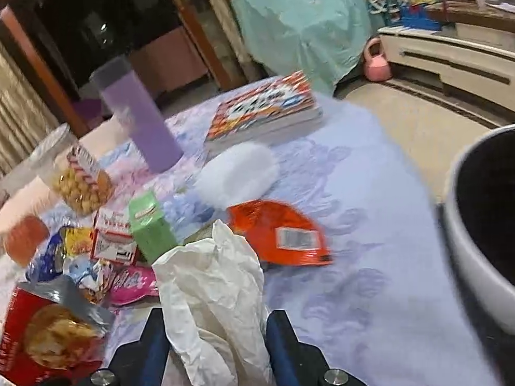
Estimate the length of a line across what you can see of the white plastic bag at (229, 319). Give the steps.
True size ≈ 3.8 cm
Opposite edges: (165, 327), (267, 315)
Size in pixels = √((267 - 165)² + (327 - 315)²) = 103 px
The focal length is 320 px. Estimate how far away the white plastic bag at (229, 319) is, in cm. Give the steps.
Distance from the camera = focal length × true size / size in pixels = 320 × 3.8 / 103 = 11.8 cm
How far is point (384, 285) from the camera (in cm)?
17.1
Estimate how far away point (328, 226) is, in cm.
22.9
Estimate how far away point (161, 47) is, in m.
3.21
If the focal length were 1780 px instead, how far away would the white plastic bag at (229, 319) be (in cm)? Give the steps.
Distance from the camera = focal length × true size / size in pixels = 1780 × 3.8 / 103 = 65.7 cm
